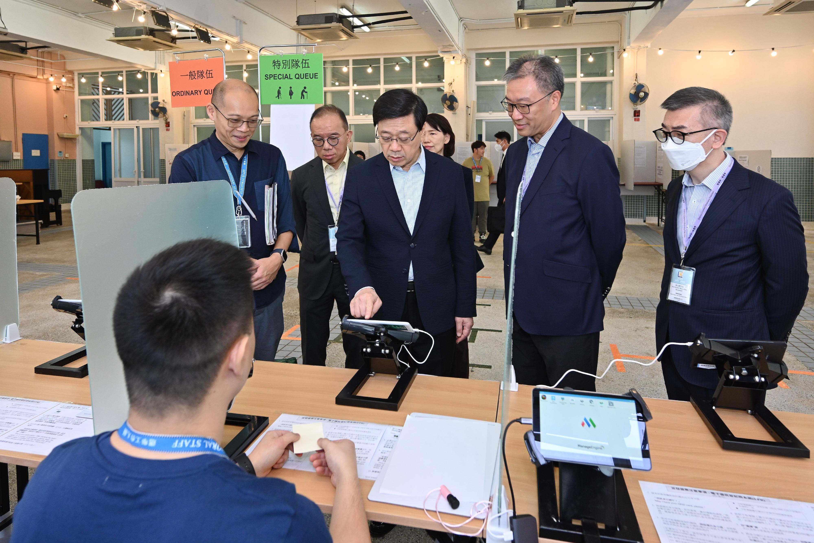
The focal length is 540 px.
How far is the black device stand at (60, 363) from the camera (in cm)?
180.3
